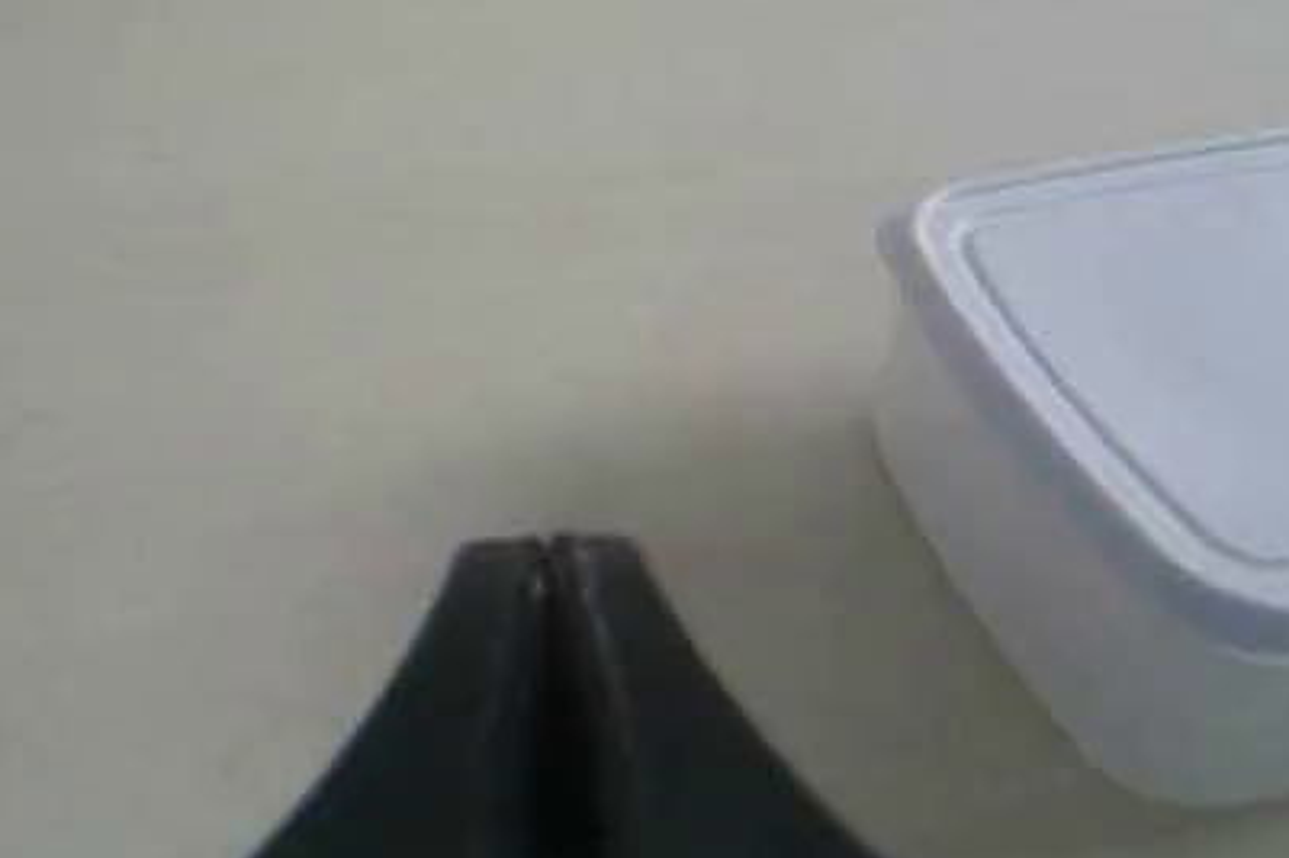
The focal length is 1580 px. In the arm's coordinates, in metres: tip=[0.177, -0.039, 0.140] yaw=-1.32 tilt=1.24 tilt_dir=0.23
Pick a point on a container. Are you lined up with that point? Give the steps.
Container: at (1258, 432)
Spot straight below the gripper: below the image
Gap right in the image ≈ 0.143 m
Gap up in the image ≈ 0.135 m
Image right, in the arm's axes = (cos(yaw), sin(yaw)) = (cos(-1.32), sin(-1.32)) = (0.248, -0.969)
Image up, in the arm's axes = (-sin(yaw), cos(yaw)) = (0.969, 0.248)
Move = gap right · image right + gap up · image up = 0.143 · (0.248, -0.969) + 0.135 · (0.969, 0.248) = (0.166, -0.105) m
Goal = tip + move = (0.177, -0.039) + (0.166, -0.105) = (0.343, -0.144) m
Distance to move = √(0.166² + (-0.105)²) = 0.196 m
Lined up (within 0.02 m)? 0.196 ≥ 0.02, so no
